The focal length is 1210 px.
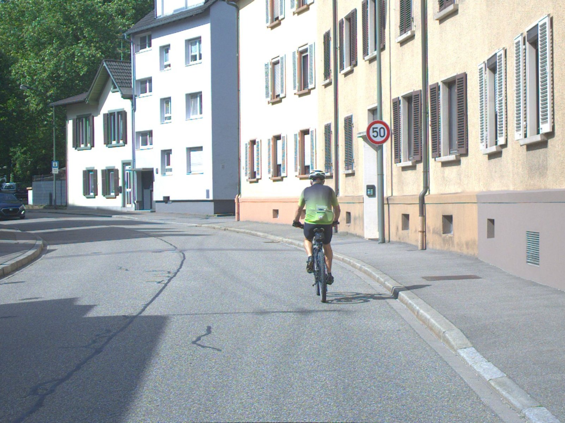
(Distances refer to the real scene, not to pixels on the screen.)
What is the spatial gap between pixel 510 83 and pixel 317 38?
21842 mm

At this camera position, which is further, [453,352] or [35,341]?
[35,341]

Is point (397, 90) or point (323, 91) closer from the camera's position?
point (397, 90)

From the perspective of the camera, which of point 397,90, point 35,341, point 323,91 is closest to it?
point 35,341

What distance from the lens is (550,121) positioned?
1725 cm

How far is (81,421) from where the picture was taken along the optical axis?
8.07m

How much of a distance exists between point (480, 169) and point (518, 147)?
3465mm

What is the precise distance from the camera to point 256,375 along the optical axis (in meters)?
10.0

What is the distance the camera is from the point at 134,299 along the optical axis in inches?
666

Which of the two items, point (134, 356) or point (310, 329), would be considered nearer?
point (134, 356)

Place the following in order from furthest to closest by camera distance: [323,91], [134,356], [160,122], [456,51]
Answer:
[160,122]
[323,91]
[456,51]
[134,356]

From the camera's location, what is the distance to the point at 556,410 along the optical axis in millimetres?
8349

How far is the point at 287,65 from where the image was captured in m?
44.9

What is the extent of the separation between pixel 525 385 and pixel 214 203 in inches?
2089

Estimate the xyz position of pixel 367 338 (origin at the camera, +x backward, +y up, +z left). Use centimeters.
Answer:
(-1268, -132, -88)

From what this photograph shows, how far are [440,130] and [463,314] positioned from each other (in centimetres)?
1212

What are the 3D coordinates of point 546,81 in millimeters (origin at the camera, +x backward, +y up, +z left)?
(-17284, 1848, -3769)

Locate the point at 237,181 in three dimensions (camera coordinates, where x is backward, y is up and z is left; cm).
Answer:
(-6142, 154, 231)

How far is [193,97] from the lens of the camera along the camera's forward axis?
209ft

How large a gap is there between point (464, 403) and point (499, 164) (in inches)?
493

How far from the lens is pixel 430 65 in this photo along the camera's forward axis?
26.2 metres

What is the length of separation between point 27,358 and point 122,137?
6089 cm

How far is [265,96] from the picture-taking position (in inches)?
1878
